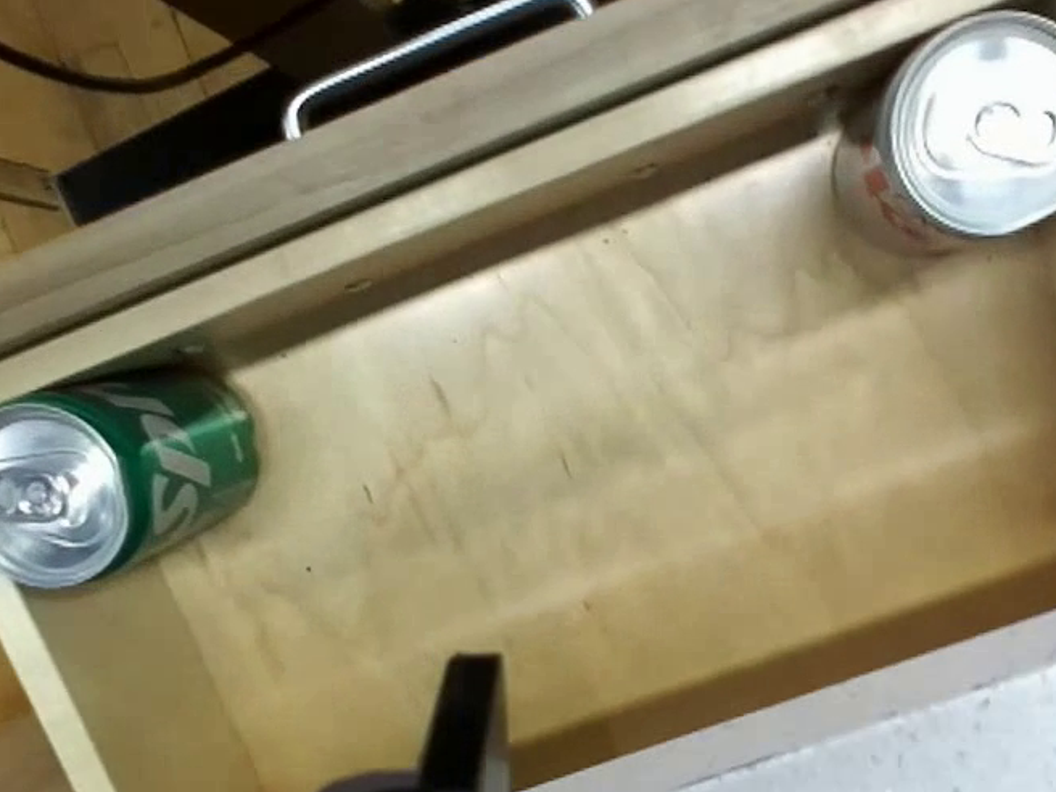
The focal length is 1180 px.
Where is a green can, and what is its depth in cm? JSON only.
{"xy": [107, 467], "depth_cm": 33.4}
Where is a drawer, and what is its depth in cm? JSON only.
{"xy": [699, 456], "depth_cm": 42.8}
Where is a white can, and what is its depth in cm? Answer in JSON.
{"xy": [971, 153], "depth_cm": 30.2}
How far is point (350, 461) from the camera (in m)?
0.437
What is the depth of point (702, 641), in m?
0.443
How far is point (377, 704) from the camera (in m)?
0.457
